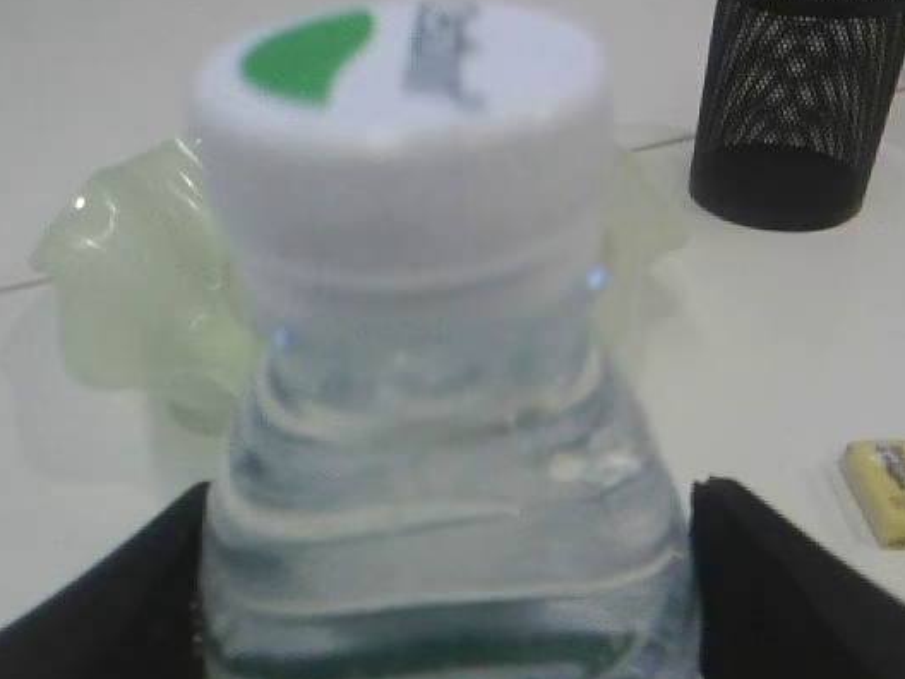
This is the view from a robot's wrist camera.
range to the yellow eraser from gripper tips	17.5 cm
